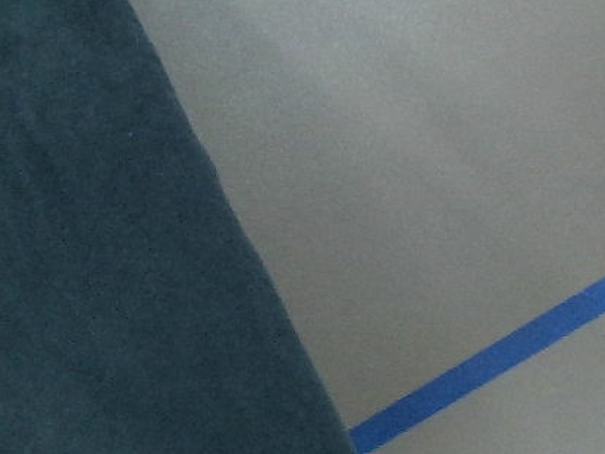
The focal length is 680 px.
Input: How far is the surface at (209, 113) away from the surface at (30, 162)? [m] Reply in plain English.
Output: The estimated distance from the surface at (30, 162) to the surface at (209, 113) is 0.062 m.
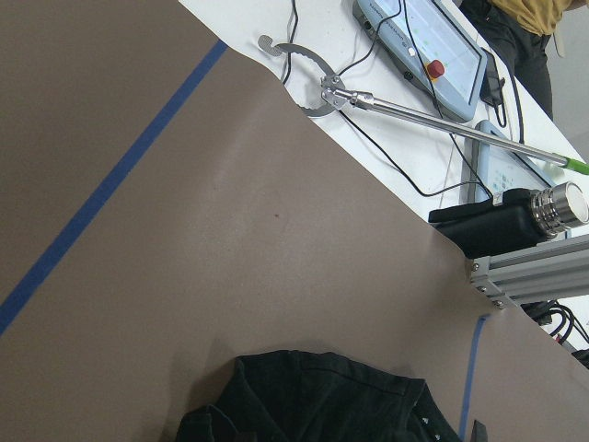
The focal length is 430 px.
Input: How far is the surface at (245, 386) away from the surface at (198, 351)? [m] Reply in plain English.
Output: The estimated distance from the surface at (198, 351) to the surface at (245, 386) is 0.040 m.
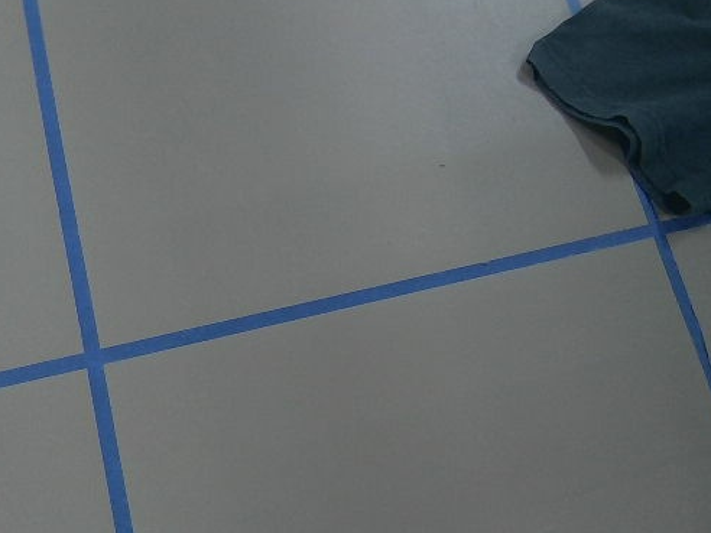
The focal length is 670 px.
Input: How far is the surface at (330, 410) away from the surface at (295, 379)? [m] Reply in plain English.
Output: The estimated distance from the surface at (295, 379) to the surface at (330, 410) is 0.030 m.
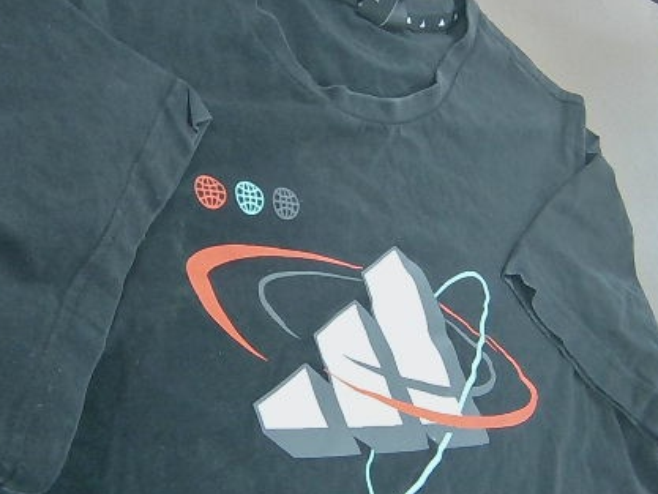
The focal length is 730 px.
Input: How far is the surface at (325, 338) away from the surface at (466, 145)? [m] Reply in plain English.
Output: The estimated distance from the surface at (466, 145) to the surface at (325, 338) is 0.186 m.
